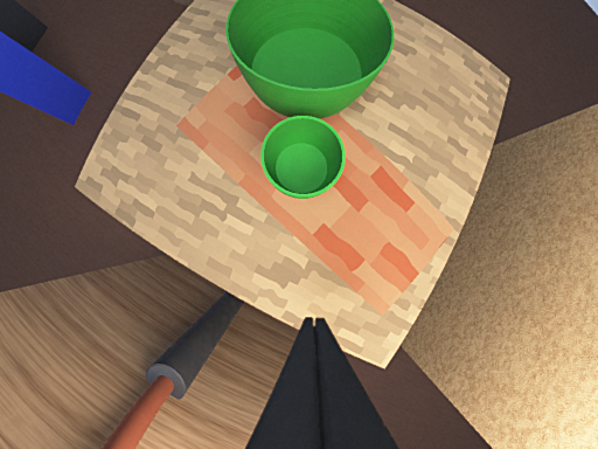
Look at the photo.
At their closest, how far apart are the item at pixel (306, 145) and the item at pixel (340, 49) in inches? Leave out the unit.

0.6

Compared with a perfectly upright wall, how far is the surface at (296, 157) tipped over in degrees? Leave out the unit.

90

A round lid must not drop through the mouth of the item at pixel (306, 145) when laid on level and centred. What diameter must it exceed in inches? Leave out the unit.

4.4

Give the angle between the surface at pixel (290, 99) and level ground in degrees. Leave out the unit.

86

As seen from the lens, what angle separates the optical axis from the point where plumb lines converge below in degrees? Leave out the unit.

1

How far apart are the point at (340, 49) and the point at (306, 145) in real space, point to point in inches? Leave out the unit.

8.6

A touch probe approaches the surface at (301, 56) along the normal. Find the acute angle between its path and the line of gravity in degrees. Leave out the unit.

0

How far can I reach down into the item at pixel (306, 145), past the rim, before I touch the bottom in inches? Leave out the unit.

3.5

